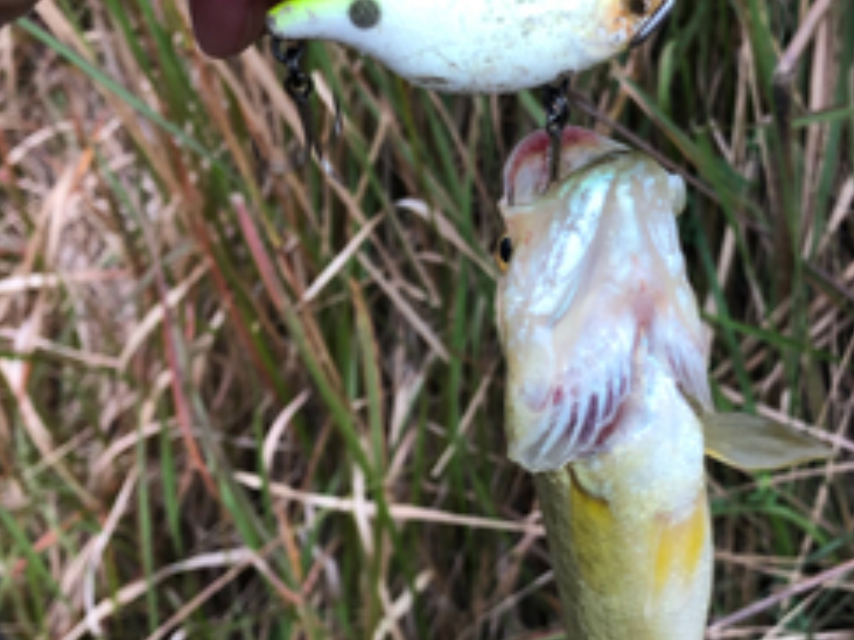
Which is closest to the camera between the white crankbait lure seen at (x=481, y=15) and the spot at pixel (x=225, y=1)?
The white crankbait lure seen at (x=481, y=15).
camera to the spot at pixel (x=673, y=442) distance pls
11.6 inches.
Which has the larger distance to the camera, the spot at pixel (x=589, y=610) or the spot at pixel (x=397, y=33)?
The spot at pixel (x=589, y=610).
how far the white crankbait lure seen at (x=481, y=15) from the spot at pixel (x=673, y=442)
3.5 inches.
Please give distance of the spot at pixel (x=397, y=33) from the spot at pixel (x=225, y=1).
4.9 inches.
